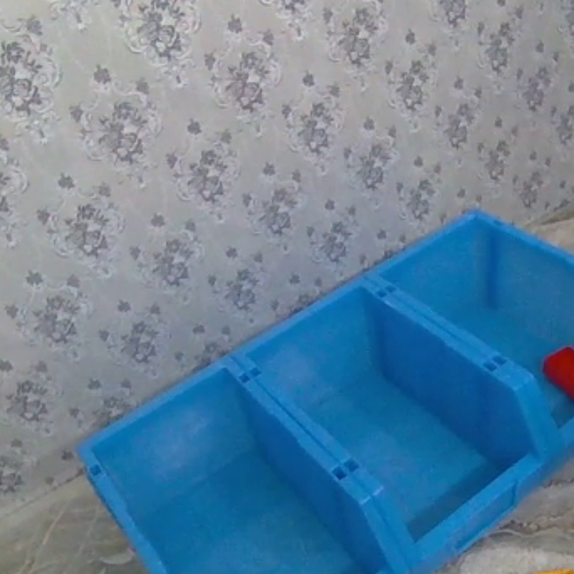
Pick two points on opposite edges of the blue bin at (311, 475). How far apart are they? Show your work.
Real size: about 24.8 cm
Opposite edges: (306, 310), (471, 543)
Size in the image = sqrt((471 - 306)^2 + (543 - 310)^2) = 286 px
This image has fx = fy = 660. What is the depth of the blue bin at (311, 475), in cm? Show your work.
Depth = focal length * real size / size in the image = 660 * 24.8 / 286 = 57.2 cm
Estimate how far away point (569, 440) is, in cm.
53.2
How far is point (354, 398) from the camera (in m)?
0.671
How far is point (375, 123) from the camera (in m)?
0.657
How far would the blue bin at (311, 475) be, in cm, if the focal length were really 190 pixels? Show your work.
Depth = focal length * real size / size in the image = 190 * 24.8 / 286 = 16.5 cm
